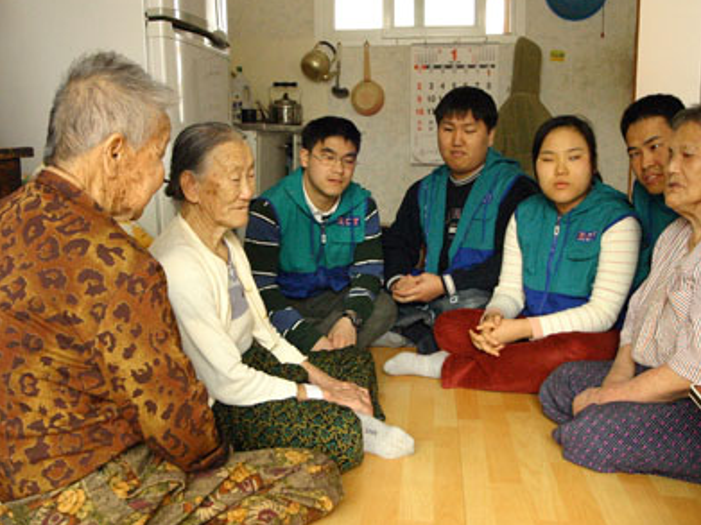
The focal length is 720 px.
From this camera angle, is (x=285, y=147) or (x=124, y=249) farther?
(x=285, y=147)

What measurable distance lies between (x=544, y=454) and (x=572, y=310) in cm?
64

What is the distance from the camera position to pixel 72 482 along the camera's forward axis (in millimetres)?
1343

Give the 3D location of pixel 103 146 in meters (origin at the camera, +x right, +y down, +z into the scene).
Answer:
(-0.47, -0.22, 1.37)

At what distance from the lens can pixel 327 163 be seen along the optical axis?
8.97 feet

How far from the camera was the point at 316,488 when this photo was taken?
166 centimetres

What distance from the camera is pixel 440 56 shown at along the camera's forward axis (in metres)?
5.46

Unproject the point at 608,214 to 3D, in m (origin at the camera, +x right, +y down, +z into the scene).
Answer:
(0.90, -0.17, 2.52)

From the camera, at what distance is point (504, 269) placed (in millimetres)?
2761

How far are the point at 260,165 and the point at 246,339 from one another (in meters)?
2.61

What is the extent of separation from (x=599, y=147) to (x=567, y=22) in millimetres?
953

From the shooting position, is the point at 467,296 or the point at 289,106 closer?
the point at 467,296

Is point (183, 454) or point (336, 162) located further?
point (336, 162)

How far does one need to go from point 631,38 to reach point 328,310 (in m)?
3.68

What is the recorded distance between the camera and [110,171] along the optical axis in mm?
1393

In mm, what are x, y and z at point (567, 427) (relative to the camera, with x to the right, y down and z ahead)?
(613, 466, 2029)

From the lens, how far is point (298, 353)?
86.9 inches

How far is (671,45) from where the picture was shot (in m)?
6.23

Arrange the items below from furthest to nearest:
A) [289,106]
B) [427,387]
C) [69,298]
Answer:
[289,106] > [427,387] > [69,298]

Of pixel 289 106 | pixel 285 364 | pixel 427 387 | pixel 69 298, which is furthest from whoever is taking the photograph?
pixel 289 106

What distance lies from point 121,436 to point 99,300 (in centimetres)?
30

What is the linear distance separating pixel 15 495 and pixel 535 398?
1756 millimetres

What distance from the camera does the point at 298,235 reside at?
9.42 feet
